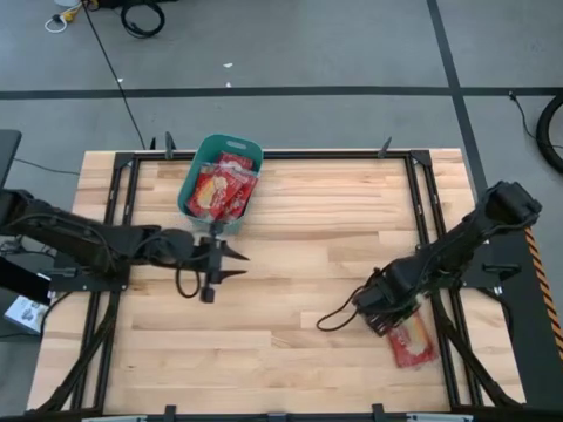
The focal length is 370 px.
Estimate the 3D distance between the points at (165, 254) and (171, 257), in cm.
1.2
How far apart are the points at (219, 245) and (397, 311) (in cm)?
45.0
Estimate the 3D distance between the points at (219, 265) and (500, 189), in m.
0.553
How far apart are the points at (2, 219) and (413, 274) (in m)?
0.793
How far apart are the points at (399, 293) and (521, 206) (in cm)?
27.6
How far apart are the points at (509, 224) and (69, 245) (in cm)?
90.5
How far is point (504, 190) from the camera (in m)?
0.692
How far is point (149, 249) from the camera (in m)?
0.739
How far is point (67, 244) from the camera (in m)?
0.828
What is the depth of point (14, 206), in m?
0.707
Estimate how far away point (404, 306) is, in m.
0.874
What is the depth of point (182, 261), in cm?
77.6
